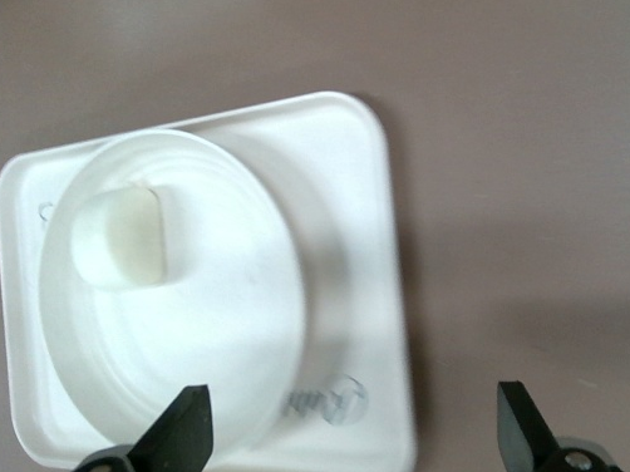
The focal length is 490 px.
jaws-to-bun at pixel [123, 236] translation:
5.6 inches to the left / 1.3 inches up / 4.9 inches forward.
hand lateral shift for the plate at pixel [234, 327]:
3.1 inches to the left.
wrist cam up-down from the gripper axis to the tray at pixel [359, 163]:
3.0 inches up.
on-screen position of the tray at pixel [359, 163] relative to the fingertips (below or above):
Above.
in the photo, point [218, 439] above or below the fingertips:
Below.
